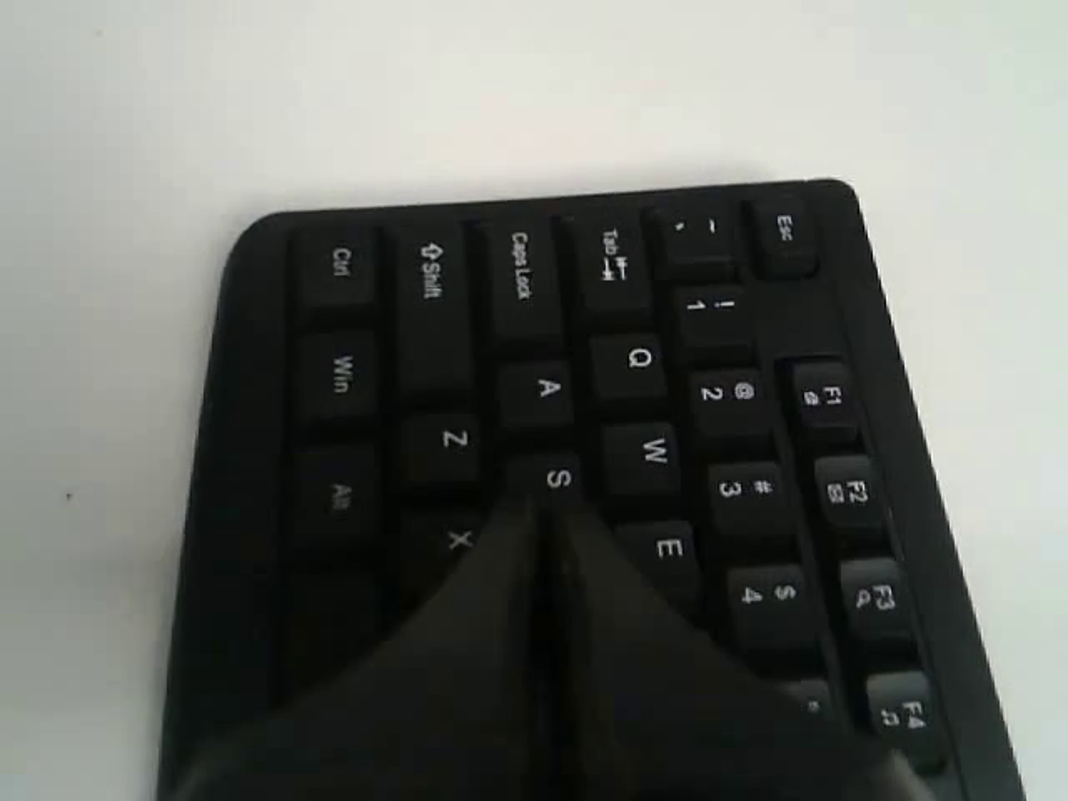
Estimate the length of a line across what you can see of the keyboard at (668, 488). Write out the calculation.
True span ≈ 13.9 cm
Edges: (192, 487), (936, 490)
Span in pixels = sqrt((936 - 192)^2 + (490 - 487)^2) = 744 px
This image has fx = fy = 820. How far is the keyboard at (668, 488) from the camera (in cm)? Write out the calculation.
Depth = focal length * true span / span in pixels = 820 * 13.9 / 744 = 15.3 cm
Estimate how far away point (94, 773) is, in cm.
14.5
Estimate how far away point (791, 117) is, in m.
0.21
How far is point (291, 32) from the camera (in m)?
0.21
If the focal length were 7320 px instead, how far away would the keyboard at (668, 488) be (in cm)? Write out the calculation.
Depth = focal length * true span / span in pixels = 7320 * 13.9 / 744 = 136.8 cm
